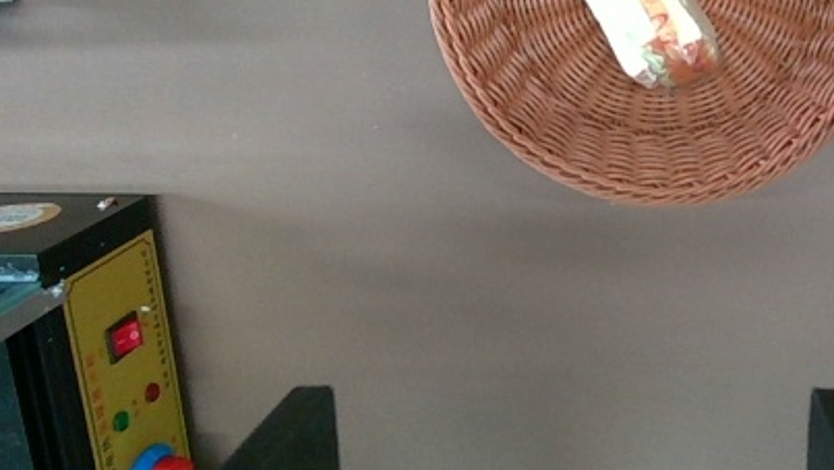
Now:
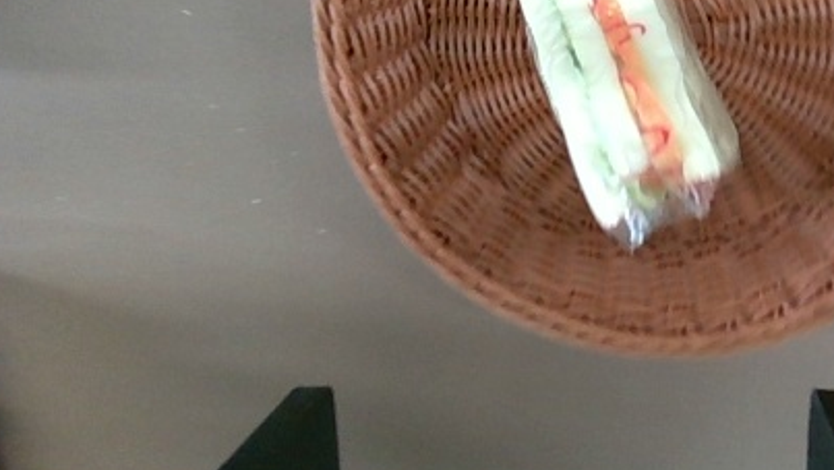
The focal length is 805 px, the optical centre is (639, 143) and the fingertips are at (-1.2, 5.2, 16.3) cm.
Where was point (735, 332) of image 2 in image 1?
[727, 181]
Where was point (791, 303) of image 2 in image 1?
[764, 158]
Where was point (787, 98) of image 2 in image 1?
[750, 17]
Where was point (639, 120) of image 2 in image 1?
[648, 12]
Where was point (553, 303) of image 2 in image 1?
[597, 171]
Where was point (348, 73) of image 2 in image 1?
[450, 13]
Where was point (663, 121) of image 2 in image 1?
[663, 9]
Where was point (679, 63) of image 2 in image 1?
out of view
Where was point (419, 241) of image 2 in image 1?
[501, 129]
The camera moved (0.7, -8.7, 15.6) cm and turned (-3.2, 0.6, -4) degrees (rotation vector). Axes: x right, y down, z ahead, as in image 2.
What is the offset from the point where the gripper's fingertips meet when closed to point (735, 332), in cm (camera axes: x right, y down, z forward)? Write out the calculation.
In image 1: (727, 181)
Lens distortion: small
Corrected for the turn = (727, 181) rotated by (3.2, -0.6, 4) degrees = (717, 142)
Shift in y = 142 - 332 = -190 px
Pixels from centre = 142 - 143 = -1 px
Depth = (focal length · move down - pixels from centre · move ahead) / shift = (805 · (-8.7) - (-1) · 15.6) / (-190) = (-7003.5 - (-15.6)) / (-190) = -6987.9 / (-190) = 36.8 cm
Right of the camera = (x - centre x) · depth / focal length = (735 - 639) · 36.8 / 805 = 4.4 cm
Down from the camera = (y - centre y) · depth / focal length = (332 - 143) · 36.8 / 805 = 8.6 cm
Offset = (right, down, depth) - fingertips = (4.4, 8.6, 36.8) - (-1.2, 5.2, 16.3) = (5.6, 3.4, 20.5) cm
Would closing now pinch that exact spot? no
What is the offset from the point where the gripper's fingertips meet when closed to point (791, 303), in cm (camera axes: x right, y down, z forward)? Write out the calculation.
In image 1: (764, 158)
Lens distortion: small
Corrected for the turn = (764, 158) rotated by (3.2, -0.6, 4) degrees = (756, 121)
Shift in y = 121 - 303 = -182 px
Pixels from centre = 121 - 143 = -22 px
Depth = (focal length · move down - pixels from centre · move ahead) / shift = (805 · (-8.7) - (-22) · 15.6) / (-182) = (-7003.5 - (-343.2)) / (-182) = -6660.3 / (-182) = 36.6 cm
Right of the camera = (x - centre x) · depth / focal length = (791 - 639) · 36.6 / 805 = 6.9 cm
Down from the camera = (y - centre y) · depth / focal length = (303 - 143) · 36.6 / 805 = 7.3 cm
Offset = (right, down, depth) - fingertips = (6.9, 7.3, 36.6) - (-1.2, 5.2, 16.3) = (8.1, 2.1, 20.3) cm
Would closing now pinch that exact spot? no
